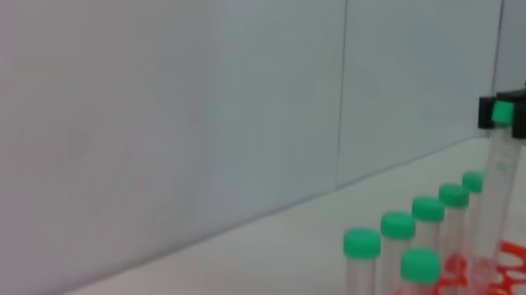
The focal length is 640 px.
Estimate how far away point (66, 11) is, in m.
0.45
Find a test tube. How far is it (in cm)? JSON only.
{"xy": [396, 228], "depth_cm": 37.4}
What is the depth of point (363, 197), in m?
0.73
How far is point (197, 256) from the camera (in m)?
0.56
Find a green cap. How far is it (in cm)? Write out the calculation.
Pixel: (420, 264)
Edges: (401, 266), (441, 266)
Size in pixels = 441 - 401 = 40 px
Physical size ≈ 2.0 cm
Depth = focal length × physical size / size in pixels = 640 × 2.0 / 40 = 32.0 cm
